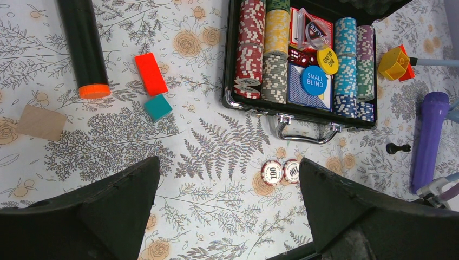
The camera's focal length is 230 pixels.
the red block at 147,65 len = 5.5 centimetres.
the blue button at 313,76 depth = 37.7 centimetres.
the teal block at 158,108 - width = 2.7 centimetres.
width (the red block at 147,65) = 2.5 centimetres.
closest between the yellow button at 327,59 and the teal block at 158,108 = The teal block.
